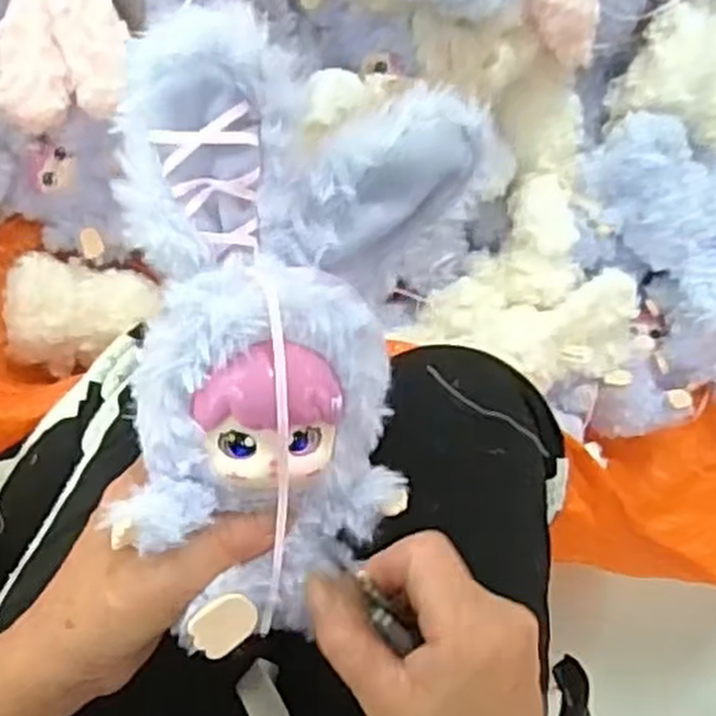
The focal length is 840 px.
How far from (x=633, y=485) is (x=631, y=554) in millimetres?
253

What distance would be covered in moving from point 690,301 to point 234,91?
2.114 feet

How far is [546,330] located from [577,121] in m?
0.198

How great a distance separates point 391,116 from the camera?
0.327 meters

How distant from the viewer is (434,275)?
2.818 feet

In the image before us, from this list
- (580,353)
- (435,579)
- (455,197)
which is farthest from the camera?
(580,353)

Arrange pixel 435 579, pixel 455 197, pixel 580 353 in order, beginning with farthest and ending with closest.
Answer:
pixel 580 353 → pixel 455 197 → pixel 435 579

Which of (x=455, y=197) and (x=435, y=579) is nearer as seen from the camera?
(x=435, y=579)

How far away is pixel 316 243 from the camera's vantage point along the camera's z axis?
0.319 metres

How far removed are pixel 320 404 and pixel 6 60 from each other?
50.4 cm

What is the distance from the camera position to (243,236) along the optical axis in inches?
12.23

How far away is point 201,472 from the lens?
30.4cm

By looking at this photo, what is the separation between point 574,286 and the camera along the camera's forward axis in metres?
0.834

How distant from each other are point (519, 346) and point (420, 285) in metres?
0.120

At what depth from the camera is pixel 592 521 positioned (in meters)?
0.665

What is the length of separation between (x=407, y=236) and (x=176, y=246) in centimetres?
9.1

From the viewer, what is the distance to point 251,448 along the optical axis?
30.2cm

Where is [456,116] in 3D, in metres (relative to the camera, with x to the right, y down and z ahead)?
(0.031, -0.081, 0.331)

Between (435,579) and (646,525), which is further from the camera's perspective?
(646,525)

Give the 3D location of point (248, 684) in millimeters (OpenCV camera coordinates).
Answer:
(-51, 154, 371)

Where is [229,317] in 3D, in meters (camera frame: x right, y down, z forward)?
(-0.045, -0.012, 0.292)

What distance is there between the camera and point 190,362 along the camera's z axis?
0.295m

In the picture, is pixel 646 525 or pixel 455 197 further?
pixel 646 525
